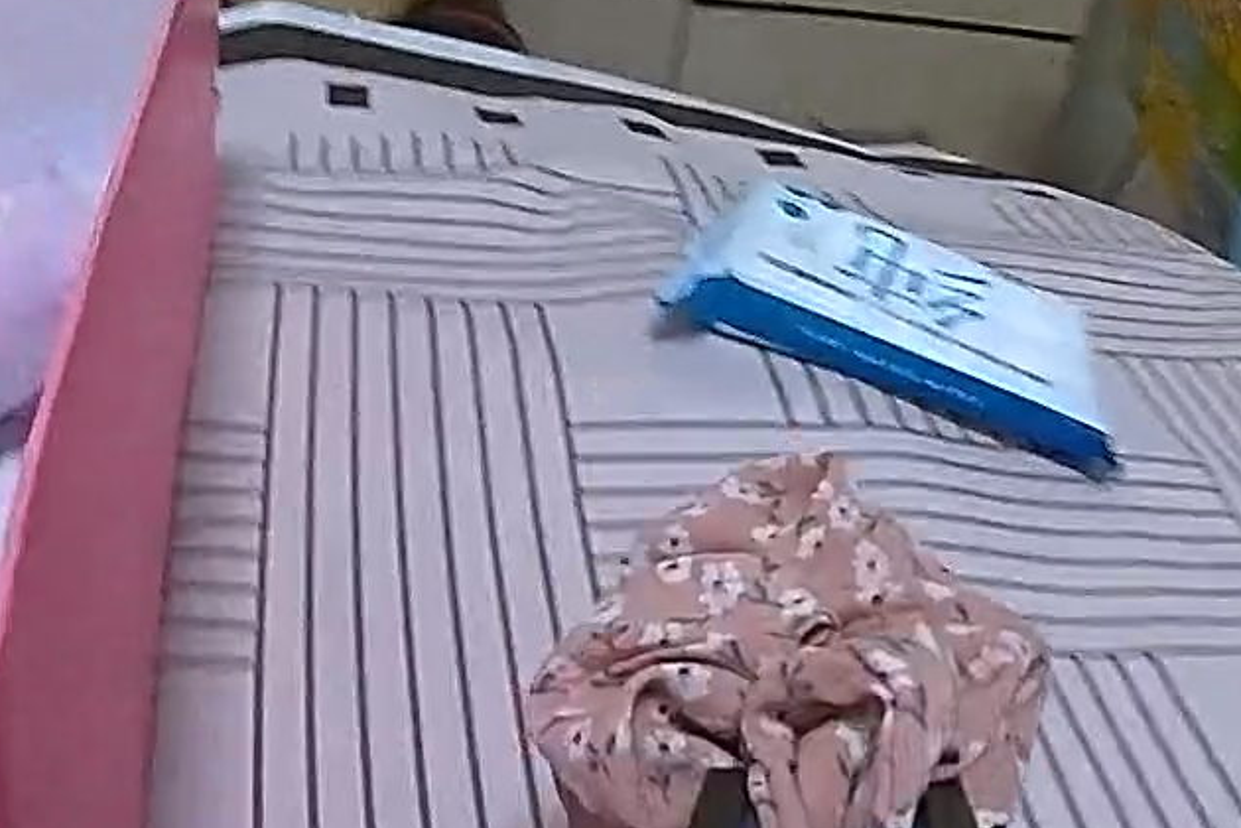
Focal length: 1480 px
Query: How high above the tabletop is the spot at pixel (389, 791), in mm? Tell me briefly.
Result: Measured up from the tabletop, the spot at pixel (389, 791) is at 0 mm.
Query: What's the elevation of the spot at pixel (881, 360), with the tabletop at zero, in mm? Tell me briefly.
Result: Measured up from the tabletop, the spot at pixel (881, 360) is at 18 mm.
